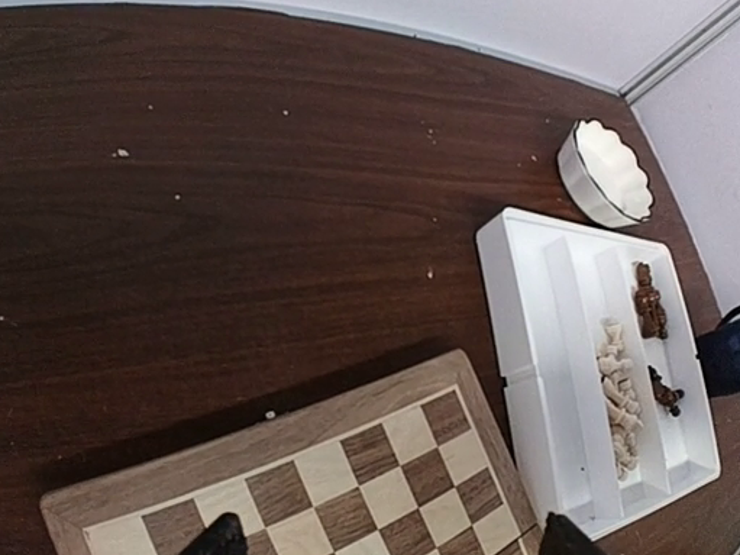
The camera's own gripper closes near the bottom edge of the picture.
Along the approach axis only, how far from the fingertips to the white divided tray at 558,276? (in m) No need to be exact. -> Estimated 0.34 metres.
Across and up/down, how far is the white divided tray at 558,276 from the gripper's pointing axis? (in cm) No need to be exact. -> It's 15 centimetres to the right and 8 centimetres down in the gripper's frame.
